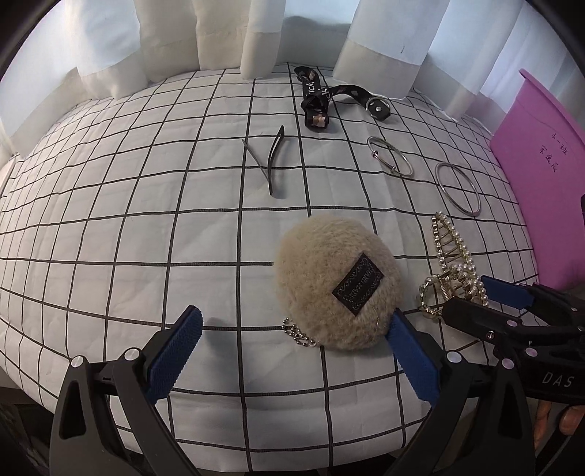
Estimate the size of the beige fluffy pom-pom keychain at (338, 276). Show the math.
Physical size ≈ 6.1 cm
Opposite edges: (323, 345), (351, 219)
Size in the image = √((351 − 323)² + (345 − 219)²) = 129 px
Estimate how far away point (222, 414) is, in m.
0.09
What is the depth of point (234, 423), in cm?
9.3
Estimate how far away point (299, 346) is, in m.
0.12
